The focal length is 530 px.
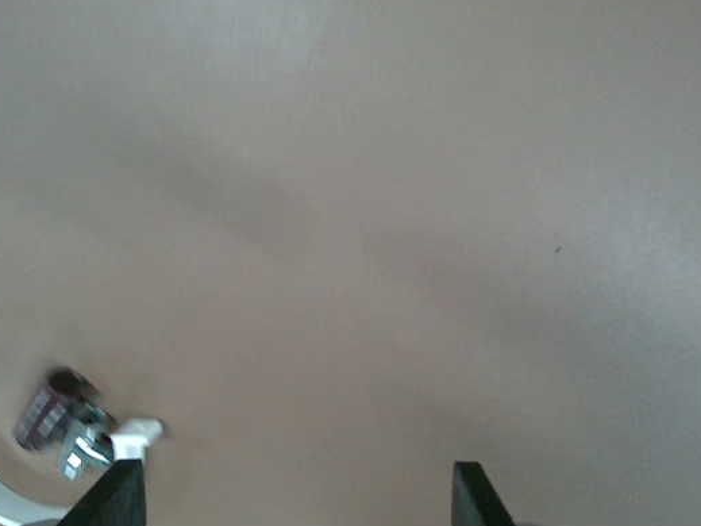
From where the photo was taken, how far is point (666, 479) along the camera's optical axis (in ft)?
1.16

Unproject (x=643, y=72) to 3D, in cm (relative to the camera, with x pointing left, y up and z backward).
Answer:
(-16.4, 10.7, -30.4)

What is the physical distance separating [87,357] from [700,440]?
43.2cm

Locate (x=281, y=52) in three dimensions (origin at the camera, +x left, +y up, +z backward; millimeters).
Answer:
(42, 127, -321)

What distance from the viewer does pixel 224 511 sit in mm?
395

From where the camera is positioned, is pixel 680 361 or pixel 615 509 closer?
pixel 680 361

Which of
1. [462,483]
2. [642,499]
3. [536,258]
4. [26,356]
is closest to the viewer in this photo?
[462,483]

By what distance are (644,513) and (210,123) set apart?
0.40 meters

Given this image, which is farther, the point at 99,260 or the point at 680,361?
the point at 99,260

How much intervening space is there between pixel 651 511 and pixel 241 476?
0.29 meters

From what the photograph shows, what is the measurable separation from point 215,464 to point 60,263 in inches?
7.35

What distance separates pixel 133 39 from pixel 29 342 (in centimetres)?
23.2

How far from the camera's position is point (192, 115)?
33.4 centimetres

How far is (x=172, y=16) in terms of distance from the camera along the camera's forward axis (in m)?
0.32

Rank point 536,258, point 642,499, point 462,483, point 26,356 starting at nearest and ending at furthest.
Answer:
1. point 462,483
2. point 536,258
3. point 642,499
4. point 26,356

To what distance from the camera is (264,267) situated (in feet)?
1.15

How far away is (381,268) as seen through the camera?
342mm

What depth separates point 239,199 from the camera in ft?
1.12

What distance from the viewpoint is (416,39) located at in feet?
1.02

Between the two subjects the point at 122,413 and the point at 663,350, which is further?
the point at 122,413

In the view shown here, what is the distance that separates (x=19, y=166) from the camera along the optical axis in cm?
35.3

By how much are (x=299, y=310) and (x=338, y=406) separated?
0.246 ft

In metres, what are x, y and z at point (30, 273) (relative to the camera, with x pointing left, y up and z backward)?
(0.232, -0.008, -0.369)
